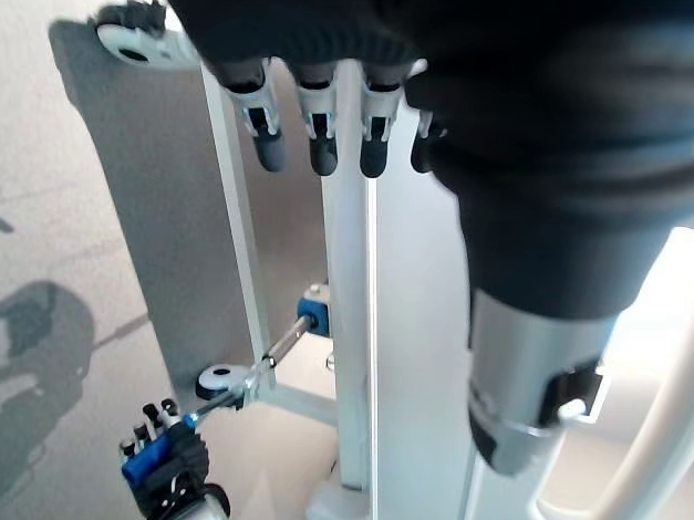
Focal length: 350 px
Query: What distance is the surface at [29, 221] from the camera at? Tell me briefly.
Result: Roughly 454 millimeters from the viewpoint.
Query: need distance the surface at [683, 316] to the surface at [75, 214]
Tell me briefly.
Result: About 689 millimeters apart.
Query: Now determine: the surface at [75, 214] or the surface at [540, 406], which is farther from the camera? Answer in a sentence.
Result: The surface at [75, 214], it's more distant.
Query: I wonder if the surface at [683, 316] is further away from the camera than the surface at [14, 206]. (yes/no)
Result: no
